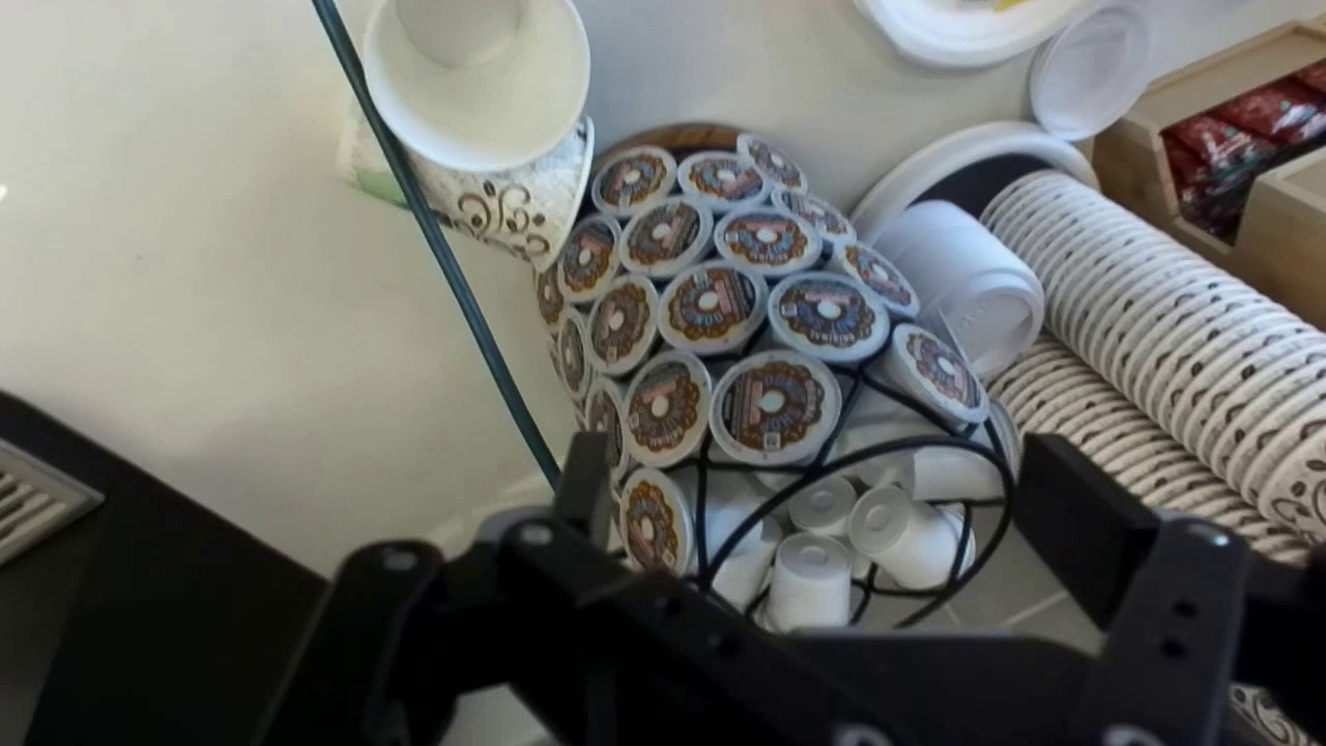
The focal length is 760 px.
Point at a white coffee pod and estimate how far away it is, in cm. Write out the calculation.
Location: (812, 561)
Edge pixels: (771, 583), (849, 583)
Apparent size = 849 - 771 = 78 px
True size ≈ 3.8 cm
Distance = focal length × true size / apparent size = 760 × 3.8 / 78 = 37.0 cm
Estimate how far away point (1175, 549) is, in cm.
10.9
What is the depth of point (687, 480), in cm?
30.6
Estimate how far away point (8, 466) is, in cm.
42.8
